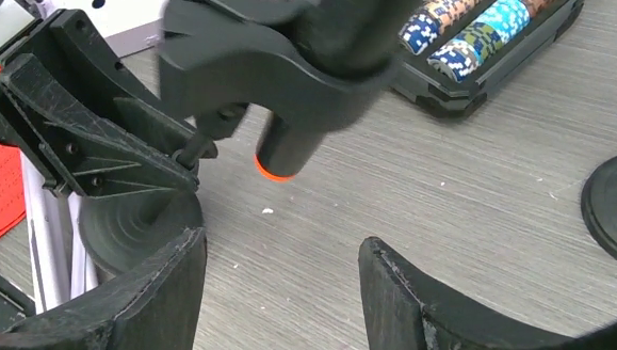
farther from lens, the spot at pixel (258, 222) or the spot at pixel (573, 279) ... spot at pixel (258, 222)
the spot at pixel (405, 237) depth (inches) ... 16.7
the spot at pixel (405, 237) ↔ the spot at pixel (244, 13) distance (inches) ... 10.5
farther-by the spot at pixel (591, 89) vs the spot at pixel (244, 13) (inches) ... 9.6
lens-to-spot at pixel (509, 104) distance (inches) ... 18.9
